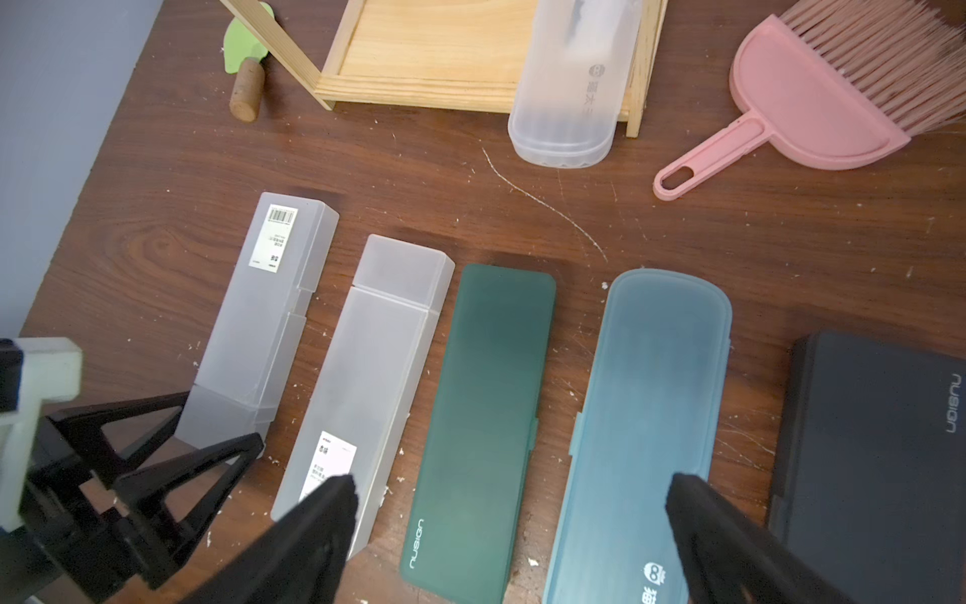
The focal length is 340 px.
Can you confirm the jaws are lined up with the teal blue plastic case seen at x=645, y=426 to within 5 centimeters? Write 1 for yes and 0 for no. 0
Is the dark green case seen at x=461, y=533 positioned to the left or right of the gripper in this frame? left
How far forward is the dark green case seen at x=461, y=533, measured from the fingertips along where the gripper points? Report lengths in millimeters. roughly 68 millimeters
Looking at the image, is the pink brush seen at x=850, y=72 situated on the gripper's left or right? right
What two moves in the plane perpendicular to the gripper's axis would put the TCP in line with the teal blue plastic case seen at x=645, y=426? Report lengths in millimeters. right 92 millimeters, down 69 millimeters
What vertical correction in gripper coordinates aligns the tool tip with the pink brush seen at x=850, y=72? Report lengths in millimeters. up 117 millimeters
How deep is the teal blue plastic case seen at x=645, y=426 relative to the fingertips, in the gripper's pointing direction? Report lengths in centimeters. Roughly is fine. roughly 9 centimeters
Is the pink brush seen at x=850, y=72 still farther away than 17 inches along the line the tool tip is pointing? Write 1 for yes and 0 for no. 0
